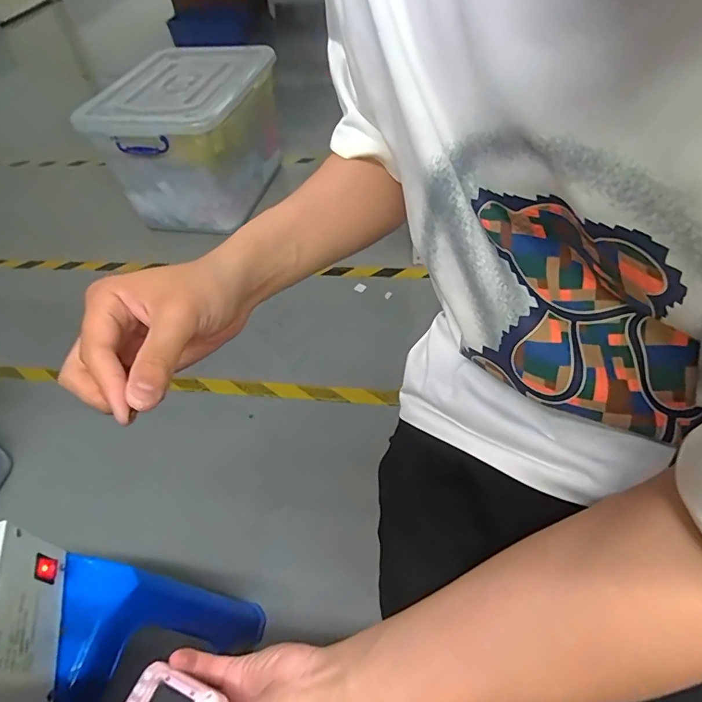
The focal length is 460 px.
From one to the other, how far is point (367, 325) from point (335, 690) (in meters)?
1.132

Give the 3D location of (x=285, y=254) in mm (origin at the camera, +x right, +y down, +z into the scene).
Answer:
(-52, -76, 357)

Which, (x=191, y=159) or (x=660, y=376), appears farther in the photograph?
(x=191, y=159)

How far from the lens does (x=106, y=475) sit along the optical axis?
3.790ft

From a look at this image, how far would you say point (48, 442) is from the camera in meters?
1.157

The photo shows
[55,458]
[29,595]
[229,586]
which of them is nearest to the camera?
[29,595]

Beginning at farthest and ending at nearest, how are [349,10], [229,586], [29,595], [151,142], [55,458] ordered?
[151,142] → [55,458] → [229,586] → [29,595] → [349,10]

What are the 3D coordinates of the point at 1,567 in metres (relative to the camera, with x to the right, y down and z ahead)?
(-0.319, 0.197, 0.419)

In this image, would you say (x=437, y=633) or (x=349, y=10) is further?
(x=349, y=10)

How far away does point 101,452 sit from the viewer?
119.1 centimetres

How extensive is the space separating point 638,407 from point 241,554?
0.951 m

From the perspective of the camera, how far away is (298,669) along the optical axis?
0.291m

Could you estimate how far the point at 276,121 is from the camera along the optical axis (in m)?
1.825

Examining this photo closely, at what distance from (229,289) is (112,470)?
106.8 cm

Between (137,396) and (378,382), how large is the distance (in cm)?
115.5

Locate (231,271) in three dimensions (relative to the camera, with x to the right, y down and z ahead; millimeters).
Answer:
(-82, -55, 314)

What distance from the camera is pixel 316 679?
0.280 meters

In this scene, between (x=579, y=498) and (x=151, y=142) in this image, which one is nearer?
(x=579, y=498)

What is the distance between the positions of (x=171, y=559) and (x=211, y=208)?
44.92 inches

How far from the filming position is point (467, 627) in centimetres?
24.6

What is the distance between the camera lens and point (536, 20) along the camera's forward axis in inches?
7.33

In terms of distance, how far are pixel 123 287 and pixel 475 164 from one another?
22.1 cm

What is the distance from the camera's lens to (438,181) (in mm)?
256
